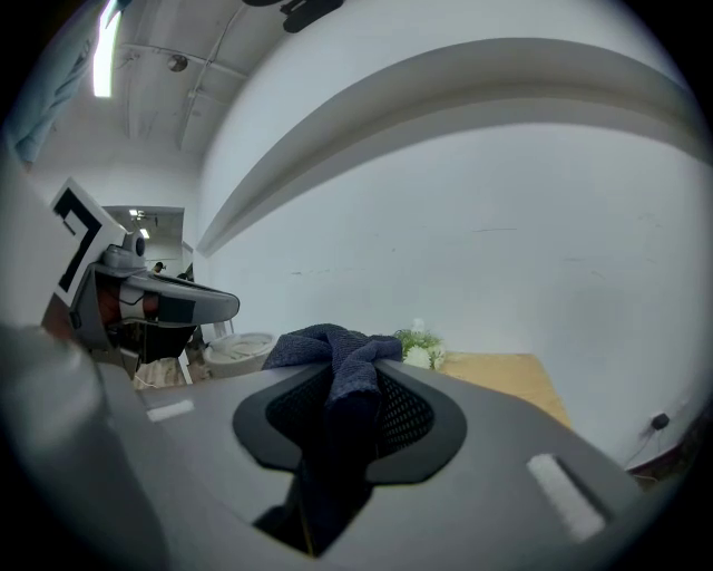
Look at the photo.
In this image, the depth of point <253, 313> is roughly 42.6 in.
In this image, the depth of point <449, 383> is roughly 2.8 in.
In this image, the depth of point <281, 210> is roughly 29.7 in.
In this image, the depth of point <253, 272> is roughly 39.4 in.
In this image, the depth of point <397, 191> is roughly 17.2 in.
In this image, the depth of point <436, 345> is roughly 13.7 in.
